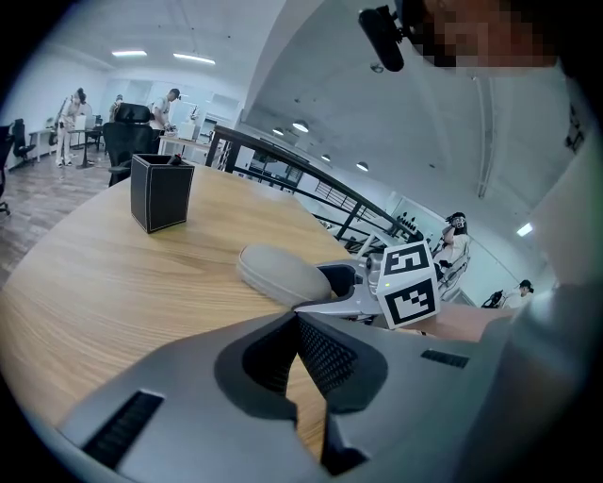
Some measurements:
Is the point at x=229, y=181 set back farther from the camera than the case near x=282, y=273?
Answer:
Yes.
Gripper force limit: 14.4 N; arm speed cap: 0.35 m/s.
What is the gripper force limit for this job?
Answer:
14.4 N
Estimate the camera's range to the point at x=203, y=202. (in centimeters) Leave out the unit.
Answer:
36.0
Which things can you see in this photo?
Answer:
A table, a black open-topped box, a grey rounded case-like object, grippers, a cube with black and white markers, a black office chair, a railing and several people.
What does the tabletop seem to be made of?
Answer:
Light-coloured wood
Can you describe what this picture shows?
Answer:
A wide-angle view from a gripper over a round table in a bright indoor workspace, with a second gripper at a grey rounded object and people in the background.
